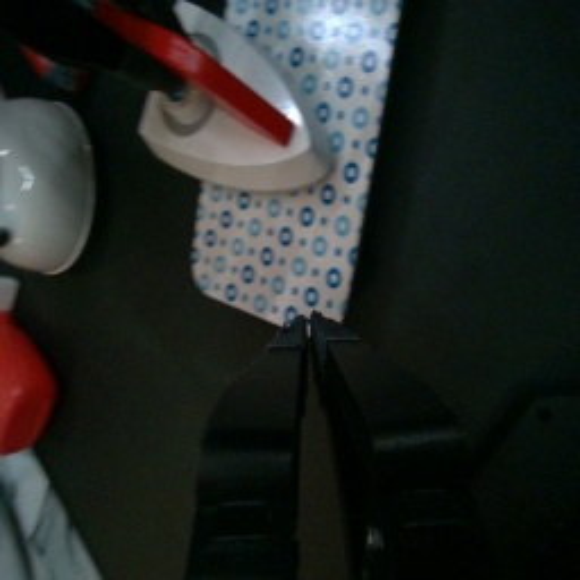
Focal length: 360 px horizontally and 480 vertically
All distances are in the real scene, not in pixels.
So how far is the point at (402, 257) from the point at (277, 547)? -> Approximately 0.181 m.
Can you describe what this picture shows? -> A dark gripper points toward a white board with blue circles and a red and white iron on it, with a white rounded object and a red object at the left on a dark surface.
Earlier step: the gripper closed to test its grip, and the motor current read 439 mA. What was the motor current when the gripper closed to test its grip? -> 439 mA
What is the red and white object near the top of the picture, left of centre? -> A toy-like iron
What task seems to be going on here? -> Possibly handling the iron
0.11 m — is the ironing board at (295, 227) closer than that to the camera? -> Nope.
Estimate the camera's range to the point at (205, 284). -> Roughly 0.247 m.
How far is the ironing board at (295, 227) from the point at (216, 155)? -> They're about 0.056 m apart.
